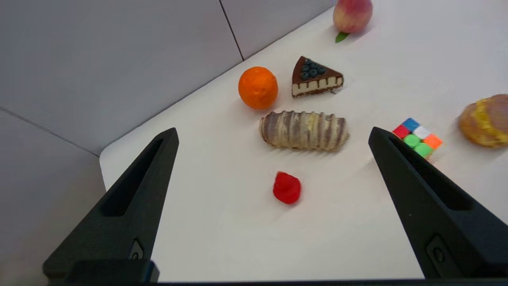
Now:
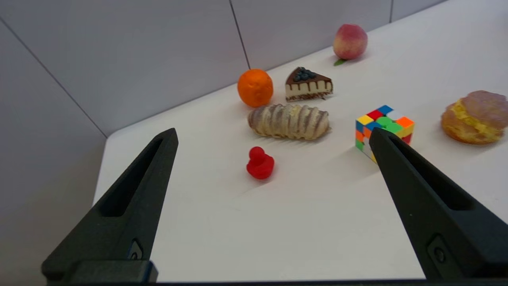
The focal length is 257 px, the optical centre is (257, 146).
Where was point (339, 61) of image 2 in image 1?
[340, 35]
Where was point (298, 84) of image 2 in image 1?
[307, 82]
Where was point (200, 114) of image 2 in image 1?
[198, 119]
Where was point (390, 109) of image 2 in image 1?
[416, 124]
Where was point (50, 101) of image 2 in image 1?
[21, 138]
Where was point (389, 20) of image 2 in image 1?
out of view
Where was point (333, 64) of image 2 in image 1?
[335, 40]
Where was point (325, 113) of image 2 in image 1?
[344, 122]
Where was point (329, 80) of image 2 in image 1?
[340, 75]
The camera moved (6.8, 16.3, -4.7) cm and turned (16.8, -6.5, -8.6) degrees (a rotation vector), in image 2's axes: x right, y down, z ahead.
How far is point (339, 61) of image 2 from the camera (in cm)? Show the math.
In image 1: (340, 35)
Lens distortion: small
Corrected for the turn = (340, 35) rotated by (-16.8, 6.5, 8.6) degrees = (376, 128)
Disparity in y = 128 − 61 = 67 px
Pixels from centre = 128 − 146 = -18 px
Depth = (focal length × move down − pixels from centre × move ahead) ÷ disparity = (257 × 16.3 − (-18) × (-4.7)) ÷ 67 = (4189.1 − 84.6) ÷ 67 = 4104.5 ÷ 67 = 61.3 cm
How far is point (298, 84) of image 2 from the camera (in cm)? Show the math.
In image 1: (307, 82)
Lens distortion: small
Corrected for the turn = (307, 82) rotated by (-16.8, 6.5, 8.6) degrees = (340, 168)
Disparity in y = 168 − 84 = 84 px
Pixels from centre = 168 − 146 = 22 px
Depth = (focal length × move down − pixels from centre × move ahead) ÷ disparity = (257 × 16.3 − 22 × (-4.7)) ÷ 84 = (4189.1 − (-103.4)) ÷ 84 = 4292.5 ÷ 84 = 51.1 cm
